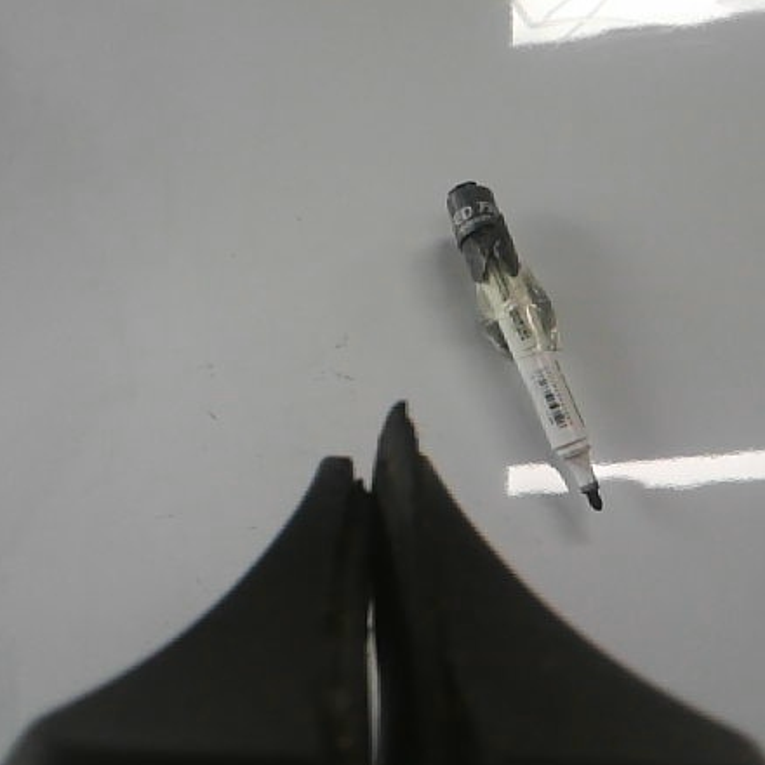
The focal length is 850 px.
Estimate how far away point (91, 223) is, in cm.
38.3
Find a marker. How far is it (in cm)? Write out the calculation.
Position in the image: (513, 306)
Endpoints: (451, 191), (590, 454)
Size in pixels = √((590 − 451)² + (454 − 191)²) = 297 px
True size ≈ 11.6 cm
Distance = focal length × true size / size in pixels = 850 × 11.6 / 297 = 33.2 cm
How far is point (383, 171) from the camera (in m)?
0.377
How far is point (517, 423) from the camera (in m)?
0.342
